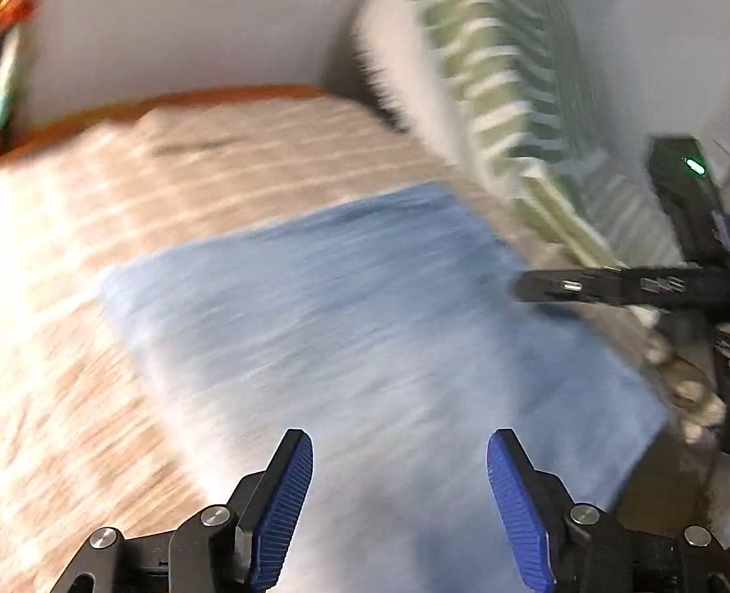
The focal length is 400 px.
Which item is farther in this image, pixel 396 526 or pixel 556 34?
pixel 556 34

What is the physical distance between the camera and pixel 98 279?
221 mm

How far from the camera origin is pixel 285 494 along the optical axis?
86 mm

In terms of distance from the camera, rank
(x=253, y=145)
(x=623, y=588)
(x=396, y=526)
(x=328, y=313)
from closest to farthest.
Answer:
(x=623, y=588), (x=396, y=526), (x=328, y=313), (x=253, y=145)

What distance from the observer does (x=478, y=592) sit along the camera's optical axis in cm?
12.4

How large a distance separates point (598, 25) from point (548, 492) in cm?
142.0

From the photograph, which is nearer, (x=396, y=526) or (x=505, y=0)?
(x=396, y=526)

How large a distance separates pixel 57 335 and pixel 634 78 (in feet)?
4.823

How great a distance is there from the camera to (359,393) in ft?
0.571

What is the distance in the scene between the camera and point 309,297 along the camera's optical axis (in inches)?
7.98

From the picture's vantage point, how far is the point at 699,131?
0.892 meters

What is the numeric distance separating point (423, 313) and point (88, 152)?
14.24 inches

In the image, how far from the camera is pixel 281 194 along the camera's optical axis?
1.104ft

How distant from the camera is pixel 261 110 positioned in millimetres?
463

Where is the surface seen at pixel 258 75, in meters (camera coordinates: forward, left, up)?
(0.496, 0.154, 0.312)

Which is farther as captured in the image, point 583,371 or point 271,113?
point 271,113

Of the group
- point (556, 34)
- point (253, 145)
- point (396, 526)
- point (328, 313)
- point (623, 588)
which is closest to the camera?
point (623, 588)

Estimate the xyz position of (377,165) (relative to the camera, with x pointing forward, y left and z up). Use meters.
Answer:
(0.431, -0.012, 0.145)

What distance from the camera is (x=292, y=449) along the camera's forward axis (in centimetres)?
10.0

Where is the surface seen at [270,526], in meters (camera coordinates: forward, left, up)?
(0.073, 0.021, -0.047)

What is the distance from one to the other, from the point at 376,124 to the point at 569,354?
433 mm

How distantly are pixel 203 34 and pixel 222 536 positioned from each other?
52.4 centimetres

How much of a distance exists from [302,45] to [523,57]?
0.340 metres
